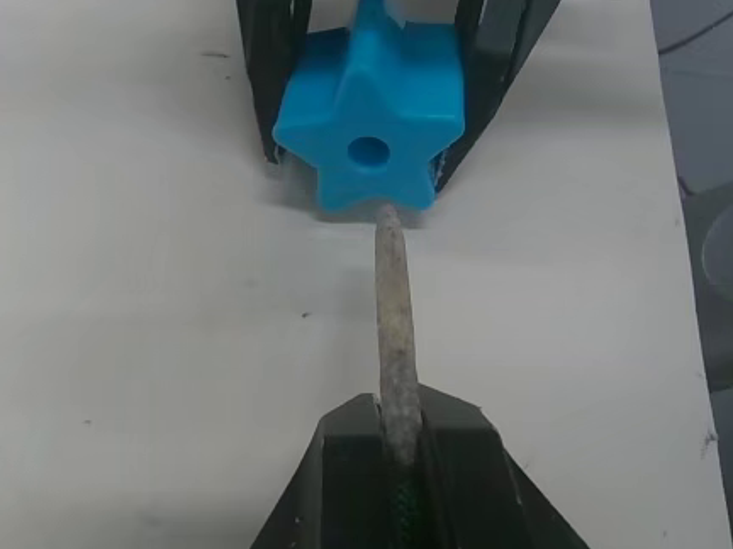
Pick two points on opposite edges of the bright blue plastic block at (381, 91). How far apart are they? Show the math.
Actual span ≈ 3.8 cm
Edge pixels: (330, 209), (412, 22)
Span in the image = sqrt((412 - 330)^2 + (209 - 22)^2) = 204 px
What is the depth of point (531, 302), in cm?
13.0
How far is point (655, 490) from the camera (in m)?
0.12
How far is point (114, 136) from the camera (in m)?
0.14
